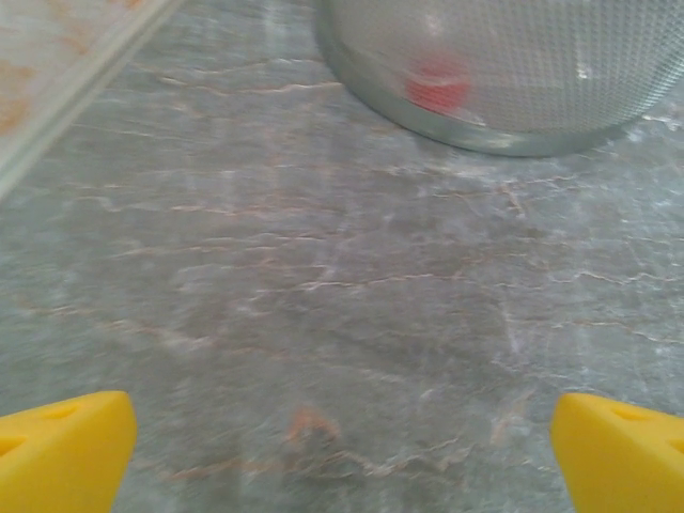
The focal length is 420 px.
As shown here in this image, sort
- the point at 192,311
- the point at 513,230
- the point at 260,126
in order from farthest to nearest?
the point at 260,126
the point at 513,230
the point at 192,311

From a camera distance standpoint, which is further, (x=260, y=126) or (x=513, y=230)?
(x=260, y=126)

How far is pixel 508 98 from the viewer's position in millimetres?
180

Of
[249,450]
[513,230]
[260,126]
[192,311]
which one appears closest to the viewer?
[249,450]

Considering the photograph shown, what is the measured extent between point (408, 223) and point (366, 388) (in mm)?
77

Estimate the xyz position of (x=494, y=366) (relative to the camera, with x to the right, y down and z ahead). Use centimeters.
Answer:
(6.2, 4.3, 16.6)

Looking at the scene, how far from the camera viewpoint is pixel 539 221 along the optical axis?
0.197 metres

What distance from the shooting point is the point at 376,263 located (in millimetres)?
185

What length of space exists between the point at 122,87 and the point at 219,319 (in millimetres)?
148

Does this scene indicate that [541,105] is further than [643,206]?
No

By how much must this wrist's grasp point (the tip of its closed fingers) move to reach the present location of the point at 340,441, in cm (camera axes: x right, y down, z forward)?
(0.0, 3.2, 5.9)

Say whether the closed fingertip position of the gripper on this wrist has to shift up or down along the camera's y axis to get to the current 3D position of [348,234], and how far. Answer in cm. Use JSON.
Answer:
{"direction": "up", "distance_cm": 4.5}

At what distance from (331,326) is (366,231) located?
47 millimetres

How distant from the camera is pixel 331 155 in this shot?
211mm

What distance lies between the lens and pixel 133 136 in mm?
212

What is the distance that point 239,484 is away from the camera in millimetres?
145

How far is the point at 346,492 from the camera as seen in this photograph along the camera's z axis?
14.5 cm

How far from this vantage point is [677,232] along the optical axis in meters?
0.197

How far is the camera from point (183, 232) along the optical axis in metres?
0.189

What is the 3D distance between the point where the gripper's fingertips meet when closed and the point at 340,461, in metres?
0.068

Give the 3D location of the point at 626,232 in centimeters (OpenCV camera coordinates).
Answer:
(13.7, -1.2, 19.6)

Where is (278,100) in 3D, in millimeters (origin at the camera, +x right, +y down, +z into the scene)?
(-31, -84, 226)

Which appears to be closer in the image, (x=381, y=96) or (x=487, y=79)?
(x=487, y=79)

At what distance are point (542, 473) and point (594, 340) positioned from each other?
0.059 metres

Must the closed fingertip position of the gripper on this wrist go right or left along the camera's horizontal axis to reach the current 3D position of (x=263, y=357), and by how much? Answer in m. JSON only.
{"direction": "left", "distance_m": 0.030}

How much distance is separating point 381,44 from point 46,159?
17.0 centimetres

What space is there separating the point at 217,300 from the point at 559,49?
0.166m
